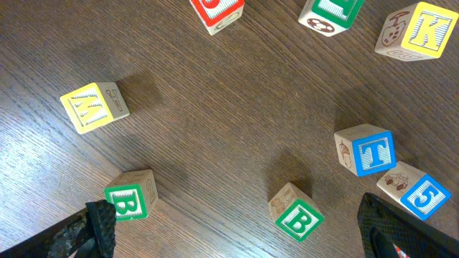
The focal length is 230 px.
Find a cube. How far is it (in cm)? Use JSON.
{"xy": [95, 104], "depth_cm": 16.8}
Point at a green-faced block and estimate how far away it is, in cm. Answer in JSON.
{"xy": [298, 218], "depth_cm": 18.6}
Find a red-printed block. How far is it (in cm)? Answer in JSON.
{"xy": [219, 11], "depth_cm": 15.5}
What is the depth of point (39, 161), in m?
0.21
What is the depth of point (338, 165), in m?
0.21
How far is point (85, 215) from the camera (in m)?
0.08
